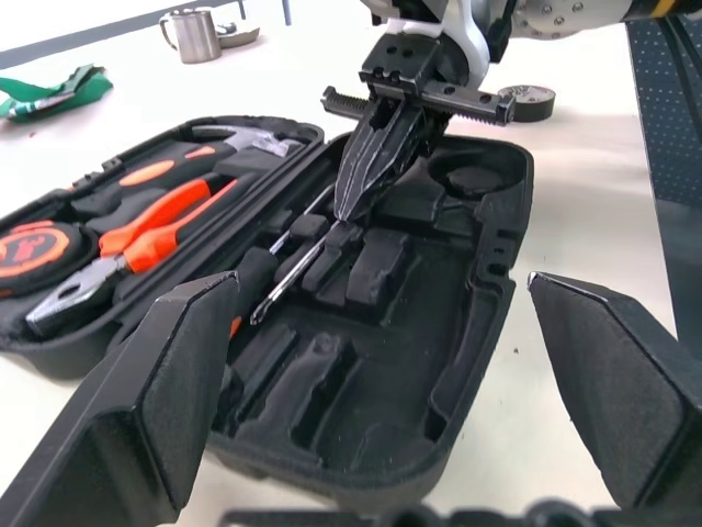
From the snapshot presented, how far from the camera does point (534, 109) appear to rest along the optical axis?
37.7cm

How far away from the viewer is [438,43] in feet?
0.717

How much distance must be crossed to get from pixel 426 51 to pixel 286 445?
0.634 feet

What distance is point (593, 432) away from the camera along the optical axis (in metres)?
0.077

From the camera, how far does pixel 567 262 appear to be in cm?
22.7

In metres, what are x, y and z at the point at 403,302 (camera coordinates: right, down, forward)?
(0.025, 0.017, 0.206)

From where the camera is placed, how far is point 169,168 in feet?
0.947

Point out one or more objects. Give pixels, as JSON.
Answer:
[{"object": "dark tape ring", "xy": [528, 101]}]

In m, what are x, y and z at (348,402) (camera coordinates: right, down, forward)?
(-0.001, 0.051, 0.163)

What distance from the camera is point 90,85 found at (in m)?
0.542

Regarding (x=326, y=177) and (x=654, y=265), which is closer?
(x=654, y=265)

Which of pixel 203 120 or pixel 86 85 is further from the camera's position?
pixel 86 85

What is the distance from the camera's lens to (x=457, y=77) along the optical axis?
0.237m

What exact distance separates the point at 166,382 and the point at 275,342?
118mm

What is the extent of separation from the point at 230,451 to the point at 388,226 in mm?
152

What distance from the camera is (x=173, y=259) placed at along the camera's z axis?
20.7cm

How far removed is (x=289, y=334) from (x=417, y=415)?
0.064 meters

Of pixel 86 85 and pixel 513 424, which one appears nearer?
pixel 513 424
